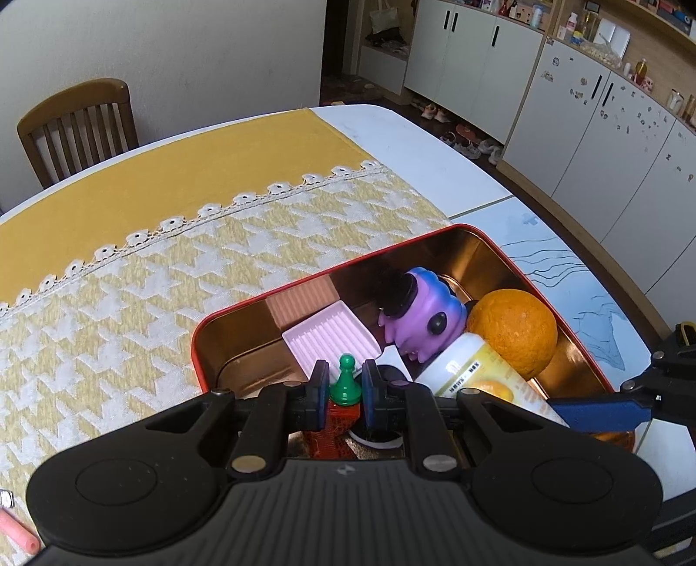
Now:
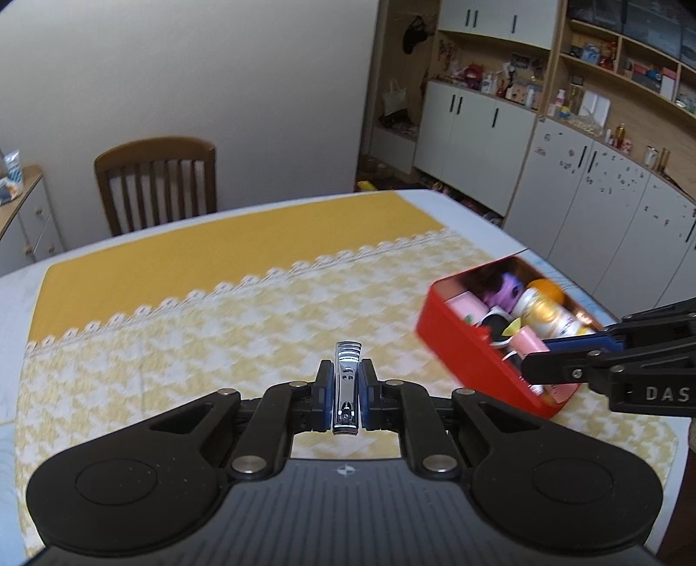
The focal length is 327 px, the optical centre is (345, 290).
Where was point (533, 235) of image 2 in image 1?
[537, 169]
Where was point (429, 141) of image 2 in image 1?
[421, 60]
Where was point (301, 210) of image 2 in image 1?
[155, 154]
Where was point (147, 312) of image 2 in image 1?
out of view
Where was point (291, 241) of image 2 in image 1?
[114, 208]
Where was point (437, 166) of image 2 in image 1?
[430, 88]
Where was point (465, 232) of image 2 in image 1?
[405, 165]
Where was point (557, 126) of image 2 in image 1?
[567, 51]
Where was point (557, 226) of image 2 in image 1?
[564, 161]
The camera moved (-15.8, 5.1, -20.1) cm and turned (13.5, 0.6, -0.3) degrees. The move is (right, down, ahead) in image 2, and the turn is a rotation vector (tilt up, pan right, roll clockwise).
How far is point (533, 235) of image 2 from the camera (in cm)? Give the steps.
In image 1: (537, 169)
Lens distortion: too large to triangulate
Depth by eye ≈ 192.2 cm
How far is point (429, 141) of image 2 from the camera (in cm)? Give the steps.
In image 1: (421, 60)
Lens distortion: too large to triangulate
Depth by eye ≈ 243.7 cm
